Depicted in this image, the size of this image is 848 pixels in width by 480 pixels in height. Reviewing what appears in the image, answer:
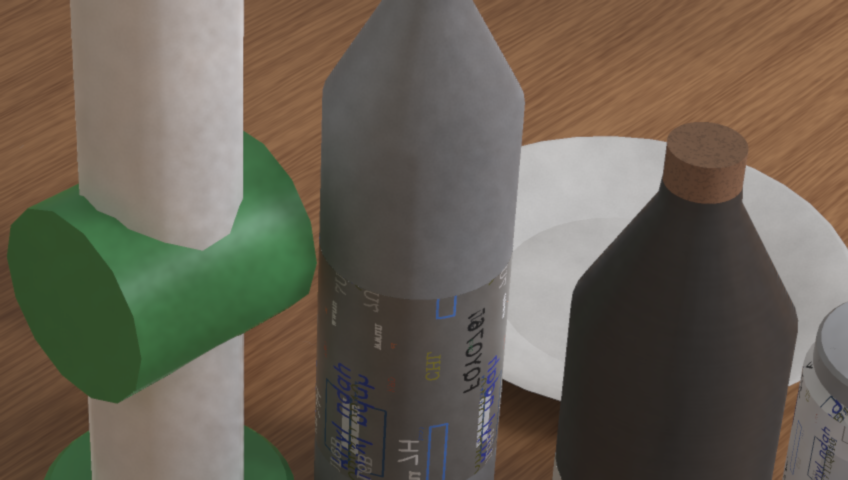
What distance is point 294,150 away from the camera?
141.0 centimetres

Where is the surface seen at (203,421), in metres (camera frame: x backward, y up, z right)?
(-1.061, -0.080, -0.098)

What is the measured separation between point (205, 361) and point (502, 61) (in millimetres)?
183

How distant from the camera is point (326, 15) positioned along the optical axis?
60.33 inches

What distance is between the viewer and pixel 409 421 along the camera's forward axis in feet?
3.587

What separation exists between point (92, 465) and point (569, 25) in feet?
1.806

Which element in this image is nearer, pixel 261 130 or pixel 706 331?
pixel 706 331

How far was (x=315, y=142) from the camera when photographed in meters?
1.418

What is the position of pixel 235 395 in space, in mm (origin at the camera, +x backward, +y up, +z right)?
(-1073, -70, -84)

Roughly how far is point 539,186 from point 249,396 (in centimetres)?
23.5

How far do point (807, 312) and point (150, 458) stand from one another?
0.398 metres

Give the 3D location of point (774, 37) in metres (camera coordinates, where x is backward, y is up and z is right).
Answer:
(-1.535, 0.130, 0.224)

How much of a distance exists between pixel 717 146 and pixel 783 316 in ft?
0.249

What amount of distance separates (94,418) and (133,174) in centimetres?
15.1

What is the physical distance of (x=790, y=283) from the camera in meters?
1.310

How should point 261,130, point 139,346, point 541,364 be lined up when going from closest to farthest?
point 139,346 → point 541,364 → point 261,130

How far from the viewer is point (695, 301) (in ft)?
2.909

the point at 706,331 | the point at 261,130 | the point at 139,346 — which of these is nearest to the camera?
the point at 706,331

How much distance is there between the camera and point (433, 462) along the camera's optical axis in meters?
1.111

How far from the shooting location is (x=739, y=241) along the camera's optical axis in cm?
88.9

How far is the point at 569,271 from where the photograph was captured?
132.1 centimetres

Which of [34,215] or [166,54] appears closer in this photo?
[166,54]
